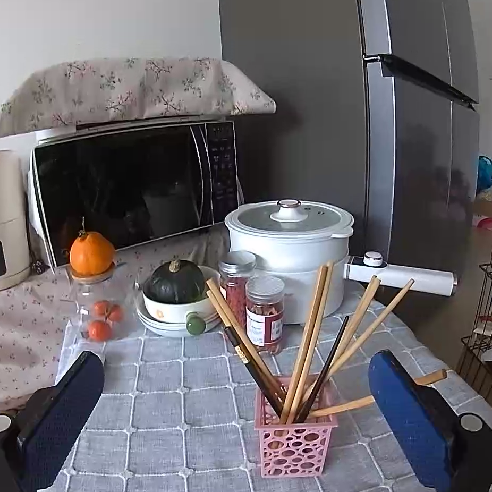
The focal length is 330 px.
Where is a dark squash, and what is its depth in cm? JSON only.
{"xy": [177, 280], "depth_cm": 57.2}
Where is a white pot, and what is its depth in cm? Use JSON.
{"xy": [292, 237], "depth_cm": 50.6}
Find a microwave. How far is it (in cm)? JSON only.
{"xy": [138, 181], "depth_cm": 64.3}
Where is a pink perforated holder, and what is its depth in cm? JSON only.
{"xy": [292, 450], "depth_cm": 29.0}
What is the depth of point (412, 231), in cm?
74.4
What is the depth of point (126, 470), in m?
0.321
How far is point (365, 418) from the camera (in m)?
0.378
